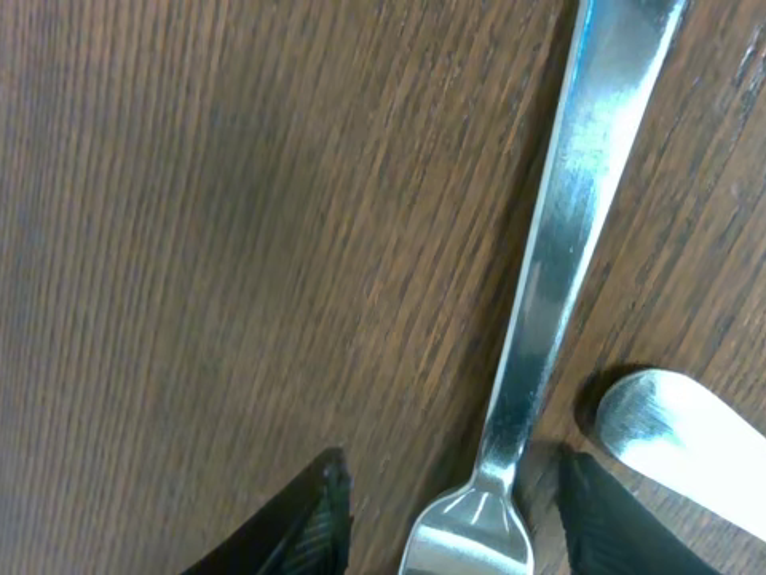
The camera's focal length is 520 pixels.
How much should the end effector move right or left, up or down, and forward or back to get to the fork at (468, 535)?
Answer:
Travel 0.3 cm right, 1.2 cm down and 0.3 cm back.
